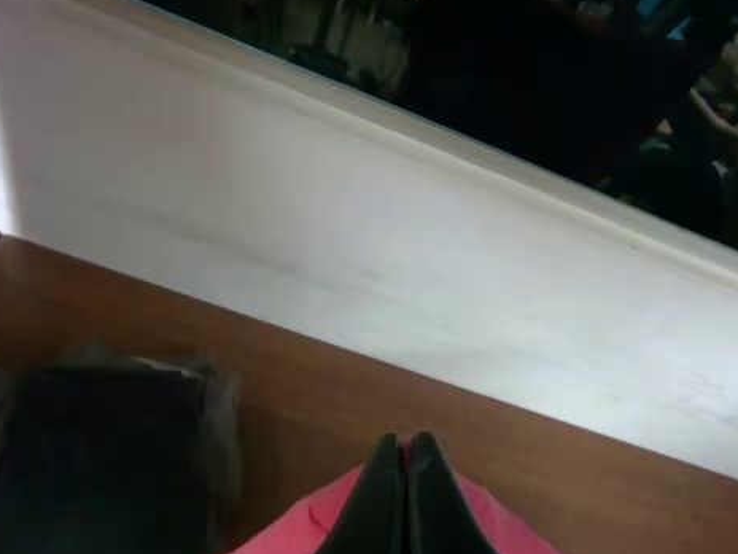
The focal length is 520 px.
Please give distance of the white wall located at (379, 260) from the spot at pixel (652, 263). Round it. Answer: 36 centimeters.
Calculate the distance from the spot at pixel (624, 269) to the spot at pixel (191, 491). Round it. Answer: 57 centimeters.
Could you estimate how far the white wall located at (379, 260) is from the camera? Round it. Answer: 71 centimeters.
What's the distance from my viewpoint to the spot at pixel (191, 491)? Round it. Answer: 52 centimeters.
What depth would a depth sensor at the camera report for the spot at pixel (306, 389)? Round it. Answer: 77 centimeters.
